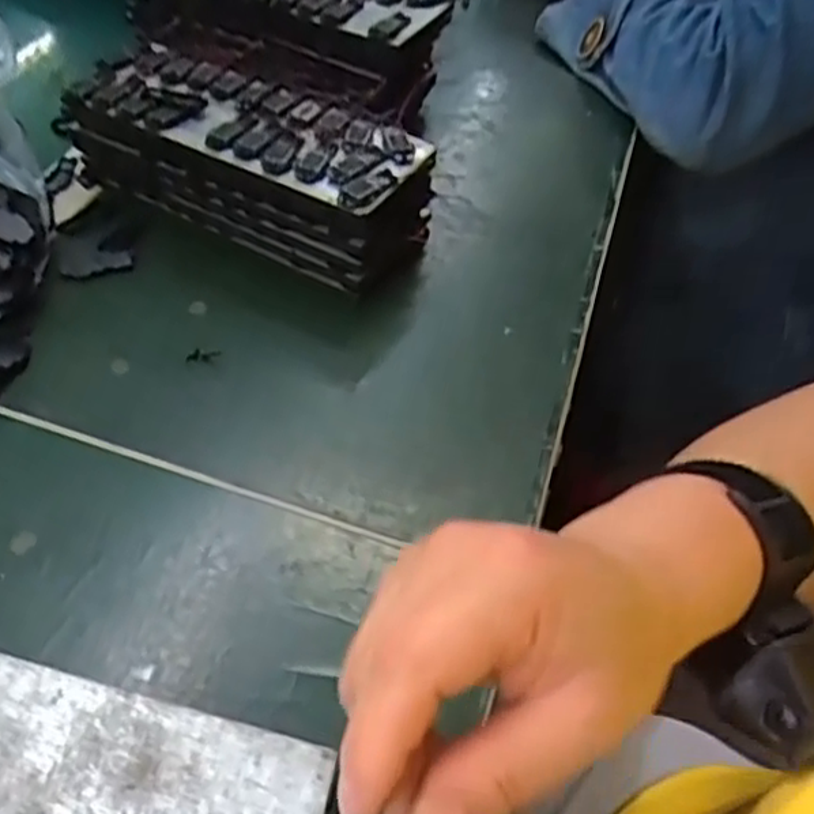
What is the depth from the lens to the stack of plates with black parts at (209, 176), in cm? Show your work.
Edge pixels: (68, 88), (426, 241)
True span across the line of sight ≈ 21.9 cm
Span in the image = √((426 - 68)² + (241 - 88)²) = 389 px
Focal length ≈ 860 px
Depth = focal length × true span / span in the image = 860 × 21.9 / 389 = 48.4 cm
